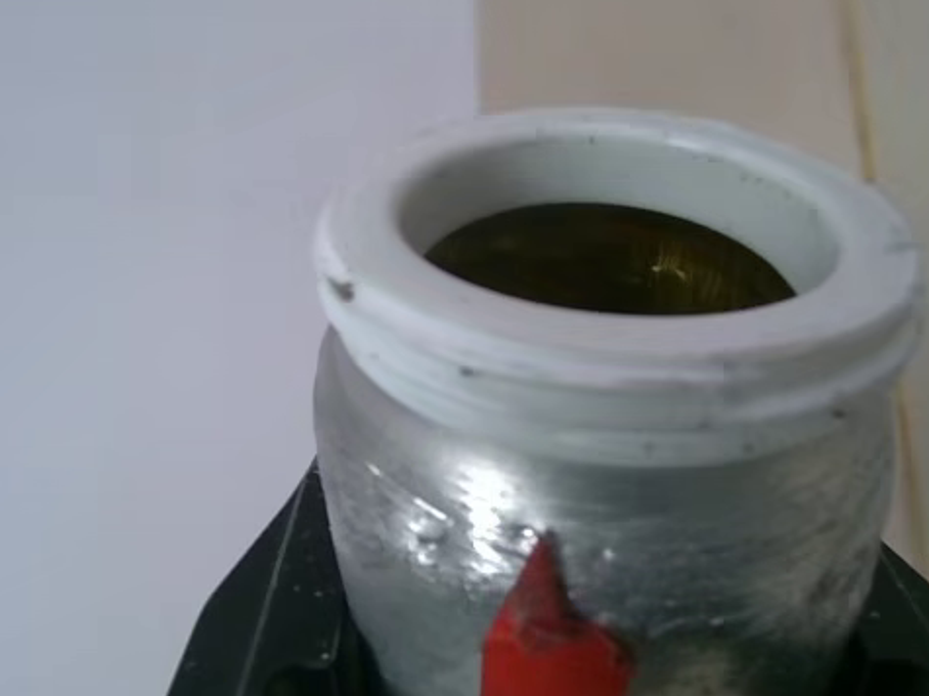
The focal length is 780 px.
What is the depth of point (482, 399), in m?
0.052
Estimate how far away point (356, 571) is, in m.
0.061
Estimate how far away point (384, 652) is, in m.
0.061
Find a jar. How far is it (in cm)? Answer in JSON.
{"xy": [710, 489], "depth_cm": 5.3}
